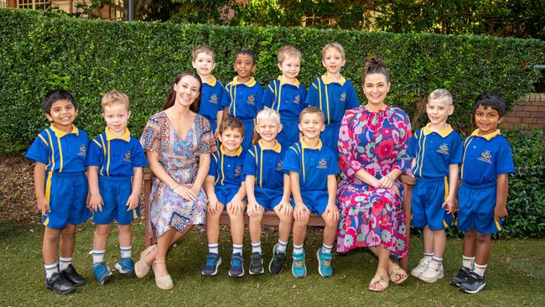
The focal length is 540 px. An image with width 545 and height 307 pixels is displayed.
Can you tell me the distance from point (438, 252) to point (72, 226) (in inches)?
109

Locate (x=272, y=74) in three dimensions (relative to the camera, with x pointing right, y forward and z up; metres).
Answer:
(0.00, 6.37, 0.94)

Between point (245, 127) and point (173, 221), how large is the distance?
1536mm

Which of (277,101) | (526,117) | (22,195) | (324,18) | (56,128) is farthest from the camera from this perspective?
(324,18)

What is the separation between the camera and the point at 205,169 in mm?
4207

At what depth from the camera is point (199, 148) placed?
13.9ft

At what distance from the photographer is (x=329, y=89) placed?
15.9 ft

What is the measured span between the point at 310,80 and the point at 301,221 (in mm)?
2748

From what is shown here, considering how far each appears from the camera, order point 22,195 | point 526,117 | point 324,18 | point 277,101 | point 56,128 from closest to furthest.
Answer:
point 56,128
point 277,101
point 22,195
point 526,117
point 324,18

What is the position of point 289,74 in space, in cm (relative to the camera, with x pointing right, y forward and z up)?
(16, 487, 72)

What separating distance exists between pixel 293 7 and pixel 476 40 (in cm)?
395

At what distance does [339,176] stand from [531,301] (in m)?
1.98

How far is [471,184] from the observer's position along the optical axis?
3953mm

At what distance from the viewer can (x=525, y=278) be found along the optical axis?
4.27m

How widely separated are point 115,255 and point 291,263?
60.0 inches

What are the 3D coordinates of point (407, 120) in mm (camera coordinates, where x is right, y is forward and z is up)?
(1068, 4250, 263)

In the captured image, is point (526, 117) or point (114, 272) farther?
point (526, 117)

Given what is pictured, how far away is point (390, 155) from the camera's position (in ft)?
13.8

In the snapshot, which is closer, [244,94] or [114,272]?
[114,272]

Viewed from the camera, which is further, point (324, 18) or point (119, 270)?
point (324, 18)

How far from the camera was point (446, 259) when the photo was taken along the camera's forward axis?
464 cm

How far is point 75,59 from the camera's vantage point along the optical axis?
22.0 feet

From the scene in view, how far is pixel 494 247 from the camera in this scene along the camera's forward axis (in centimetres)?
500
